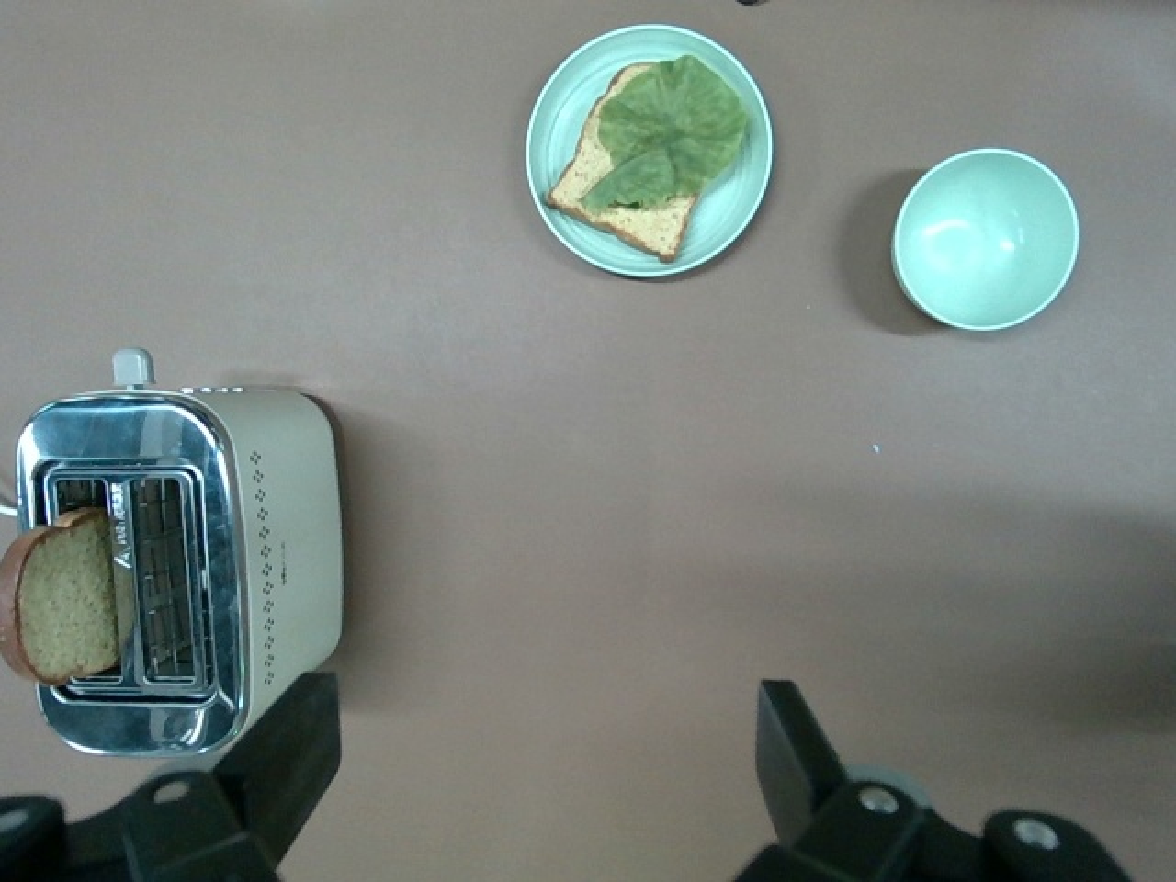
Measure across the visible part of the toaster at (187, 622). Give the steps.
True size ≈ 25.2 cm
Endpoints: (170, 392), (197, 751)
Size in pixels = √((197 - 170)² + (751 - 392)²) = 360 px
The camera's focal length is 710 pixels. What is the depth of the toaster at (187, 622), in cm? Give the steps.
Depth = focal length × true size / size in pixels = 710 × 25.2 / 360 = 49.7 cm
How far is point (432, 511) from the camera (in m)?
0.639
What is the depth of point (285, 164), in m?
0.622
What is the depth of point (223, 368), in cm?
64.1
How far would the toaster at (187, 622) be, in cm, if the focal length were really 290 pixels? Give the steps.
Depth = focal length × true size / size in pixels = 290 × 25.2 / 360 = 20.3 cm
